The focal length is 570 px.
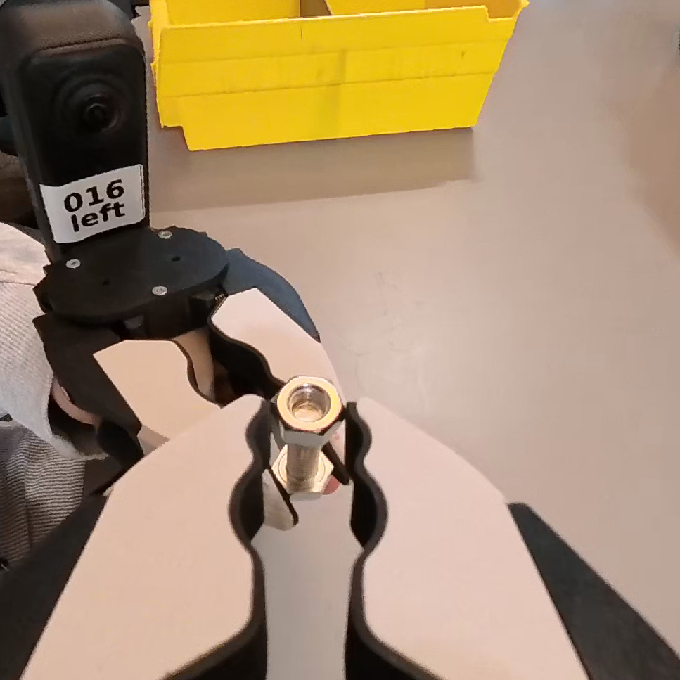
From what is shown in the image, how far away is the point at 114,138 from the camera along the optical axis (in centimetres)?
21.2

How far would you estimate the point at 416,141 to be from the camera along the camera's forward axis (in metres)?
0.561

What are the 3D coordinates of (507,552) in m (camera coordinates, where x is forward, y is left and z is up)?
(0.083, -0.025, -0.033)

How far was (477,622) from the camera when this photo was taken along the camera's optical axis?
0.070m

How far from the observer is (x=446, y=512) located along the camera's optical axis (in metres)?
0.091

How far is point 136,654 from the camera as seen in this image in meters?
0.062

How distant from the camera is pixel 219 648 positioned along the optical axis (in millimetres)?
64

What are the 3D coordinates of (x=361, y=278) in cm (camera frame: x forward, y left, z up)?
(43.6, -1.5, 4.0)

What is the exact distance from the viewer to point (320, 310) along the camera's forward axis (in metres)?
0.412

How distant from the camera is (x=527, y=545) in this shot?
0.278ft

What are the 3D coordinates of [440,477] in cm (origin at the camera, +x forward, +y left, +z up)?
(10.0, -1.8, -2.6)

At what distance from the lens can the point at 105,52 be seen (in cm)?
18.9
